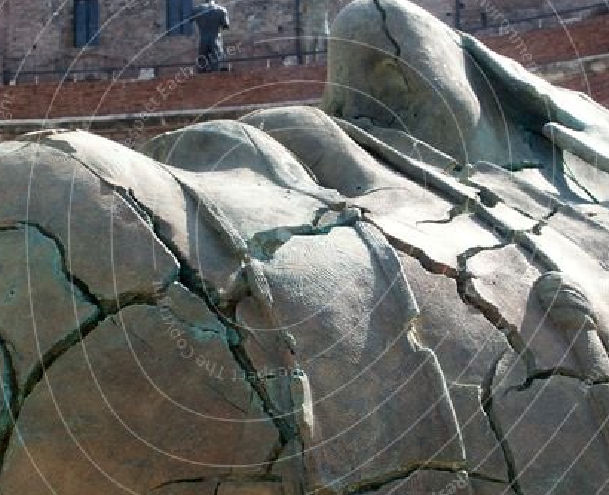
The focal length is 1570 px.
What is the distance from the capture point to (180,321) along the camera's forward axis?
3761mm

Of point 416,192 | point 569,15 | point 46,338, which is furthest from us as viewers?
point 569,15

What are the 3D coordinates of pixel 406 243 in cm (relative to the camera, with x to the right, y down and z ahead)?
(27, -1, 418)

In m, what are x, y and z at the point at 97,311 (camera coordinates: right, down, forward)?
(-0.49, 0.15, 3.72)

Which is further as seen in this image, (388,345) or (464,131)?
(464,131)

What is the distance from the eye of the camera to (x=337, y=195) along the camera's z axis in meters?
4.41

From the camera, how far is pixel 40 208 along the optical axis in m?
3.82

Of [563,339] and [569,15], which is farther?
[569,15]

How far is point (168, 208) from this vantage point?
391 centimetres

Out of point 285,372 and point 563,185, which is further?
point 563,185

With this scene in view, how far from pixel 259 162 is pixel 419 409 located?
3.18ft

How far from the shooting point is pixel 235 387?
375 centimetres

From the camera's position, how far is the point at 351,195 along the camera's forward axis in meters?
4.58

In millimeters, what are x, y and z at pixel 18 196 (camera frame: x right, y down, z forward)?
(-704, -124, 3854)

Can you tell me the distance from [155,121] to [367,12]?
19.6m

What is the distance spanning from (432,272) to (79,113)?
21003 millimetres

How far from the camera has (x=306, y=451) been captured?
12.3 feet

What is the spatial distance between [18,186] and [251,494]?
37.4 inches

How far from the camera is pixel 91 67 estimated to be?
110 ft

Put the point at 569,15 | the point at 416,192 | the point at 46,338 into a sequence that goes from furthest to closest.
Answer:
the point at 569,15, the point at 416,192, the point at 46,338

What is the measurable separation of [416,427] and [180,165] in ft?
3.95

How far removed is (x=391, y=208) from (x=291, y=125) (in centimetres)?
49

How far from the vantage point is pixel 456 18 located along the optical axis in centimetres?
3183
